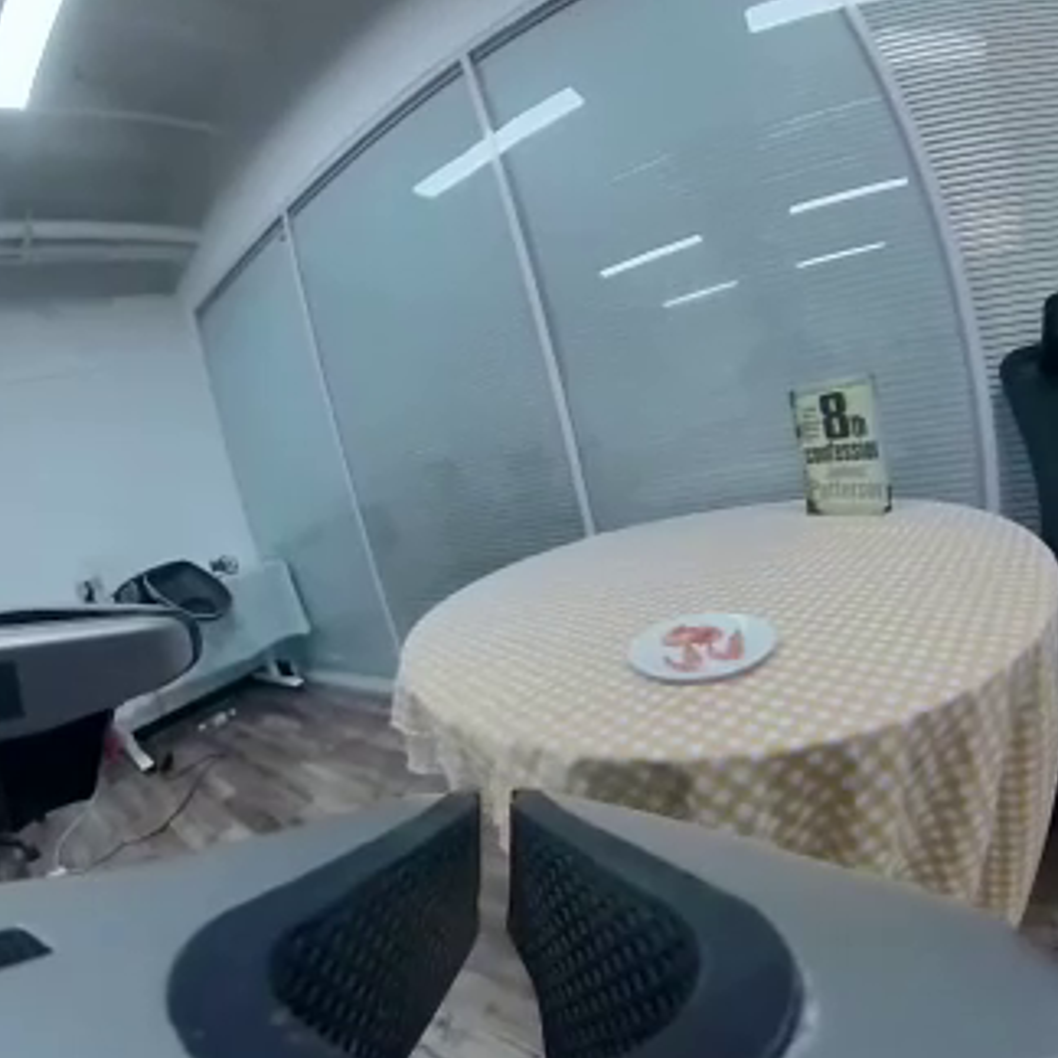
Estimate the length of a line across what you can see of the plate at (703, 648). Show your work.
Real size ≈ 14.3 cm
Edges: (631, 649), (772, 649)
Apparent size = 772 - 631 = 141 px
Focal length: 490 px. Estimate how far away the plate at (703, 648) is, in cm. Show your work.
Depth = focal length × real size / apparent size = 490 × 14.3 / 141 = 49.7 cm
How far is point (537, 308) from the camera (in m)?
1.389
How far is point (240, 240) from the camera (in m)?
2.105
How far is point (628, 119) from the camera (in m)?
1.067
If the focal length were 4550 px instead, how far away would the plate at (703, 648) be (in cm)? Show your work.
Depth = focal length × real size / apparent size = 4550 × 14.3 / 141 = 461.5 cm
